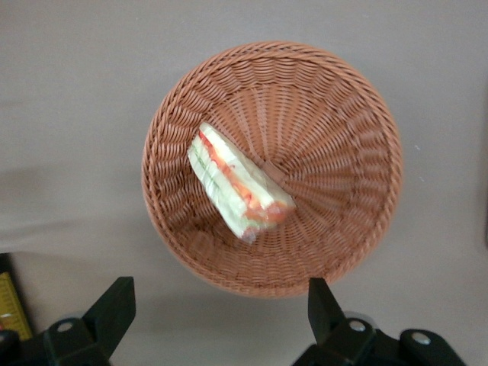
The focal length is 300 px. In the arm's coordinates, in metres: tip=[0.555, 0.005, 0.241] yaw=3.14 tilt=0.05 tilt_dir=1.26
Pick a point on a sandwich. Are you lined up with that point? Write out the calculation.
Sandwich: at (237, 184)
Going straight down, the gripper lands at: (233, 218)
Error right in the picture ≈ 0.003 m
Error up in the picture ≈ 0.028 m
Picture right, in the arm's axes = (cos(yaw), sin(yaw)) = (cos(3.14), sin(3.14)) = (-1.000, 0.002)
Picture up, in the arm's axes = (-sin(yaw), cos(yaw)) = (-0.002, -1.000)
Move = error right × picture right + error up × picture up = 0.003 × (-1.000, 0.002) + 0.028 × (-0.002, -1.000) = (-0.003, -0.028) m
Goal = tip + move = (0.555, 0.005) + (-0.003, -0.028) = (0.552, -0.023) m
Distance to move = √((-0.003)² + (-0.028)²) = 0.028 m
Lined up (within 0.02 m)? 0.028 ≥ 0.02, so no
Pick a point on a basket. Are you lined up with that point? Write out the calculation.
Basket: at (342, 99)
Going straight down, the gripper lands at: (233, 218)
Error right in the picture ≈ 0.121 m
Error up in the picture ≈ 0.109 m
Picture right, in the arm's axes = (cos(yaw), sin(yaw)) = (cos(3.14), sin(3.14)) = (-1.000, 0.002)
Picture up, in the arm's axes = (-sin(yaw), cos(yaw)) = (-0.002, -1.000)
Move = error right × picture right + error up × picture up = 0.121 × (-1.000, 0.002) + 0.109 × (-0.002, -1.000) = (-0.121, -0.109) m
Goal = tip + move = (0.555, 0.005) + (-0.121, -0.109) = (0.434, -0.104) m
Distance to move = √((-0.121)² + (-0.109)²) = 0.163 m
Lined up (within 0.02 m)? 0.163 ≥ 0.02, so no
